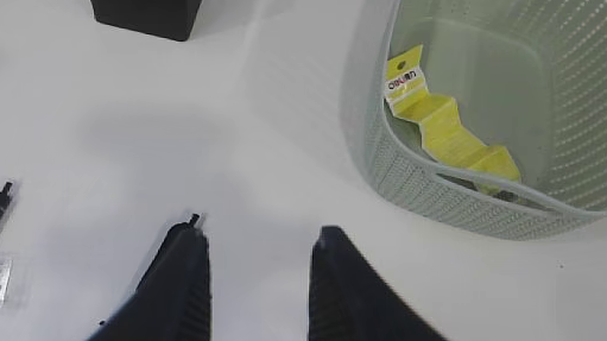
lateral gap to the waste paper at (448,125)	Right: 142 millimetres.
lateral correction for the basket at (475,207)	Right: 130 millimetres.
the basket at (475,207) depth value	340 millimetres.
